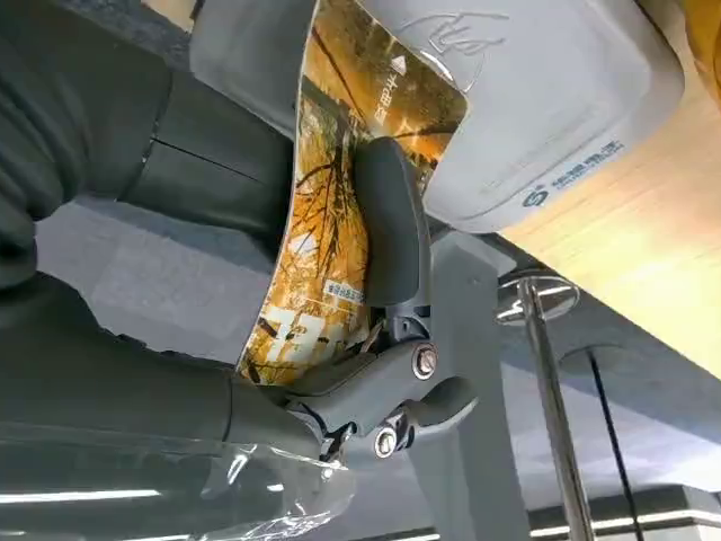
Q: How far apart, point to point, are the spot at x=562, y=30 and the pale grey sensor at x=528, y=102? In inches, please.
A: Estimated: 0.8in.
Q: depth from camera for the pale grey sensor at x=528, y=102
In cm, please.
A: Somewhere near 12.7cm.
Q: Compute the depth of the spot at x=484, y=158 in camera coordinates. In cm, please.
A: I'd say 14.1cm.
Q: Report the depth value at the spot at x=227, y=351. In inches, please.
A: 80.9in or so.
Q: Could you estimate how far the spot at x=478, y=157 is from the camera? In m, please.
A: That's 0.141m.
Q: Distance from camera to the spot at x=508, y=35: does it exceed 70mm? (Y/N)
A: Y.
